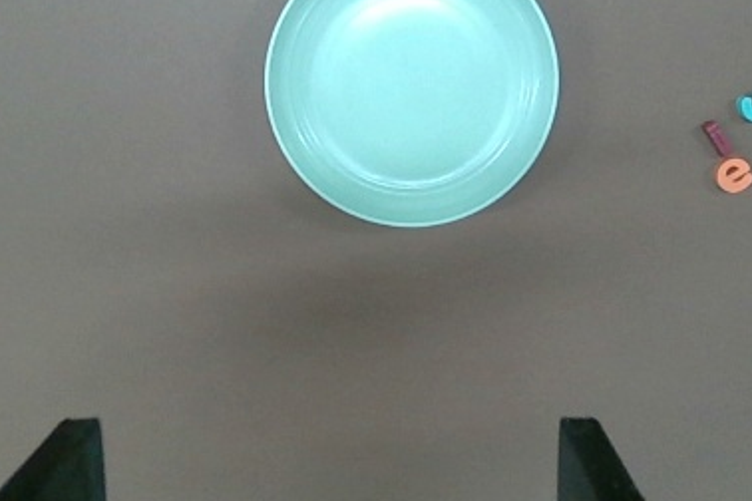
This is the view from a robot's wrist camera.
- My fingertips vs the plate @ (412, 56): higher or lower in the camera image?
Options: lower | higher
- lower
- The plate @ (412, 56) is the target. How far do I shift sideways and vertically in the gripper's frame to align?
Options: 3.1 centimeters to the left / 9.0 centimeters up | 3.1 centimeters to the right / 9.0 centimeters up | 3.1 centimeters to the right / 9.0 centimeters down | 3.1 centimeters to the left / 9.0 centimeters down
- 3.1 centimeters to the right / 9.0 centimeters up
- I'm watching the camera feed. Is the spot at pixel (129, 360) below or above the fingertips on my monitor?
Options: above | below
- above
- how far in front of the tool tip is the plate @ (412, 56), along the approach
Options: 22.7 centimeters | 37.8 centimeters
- 37.8 centimeters
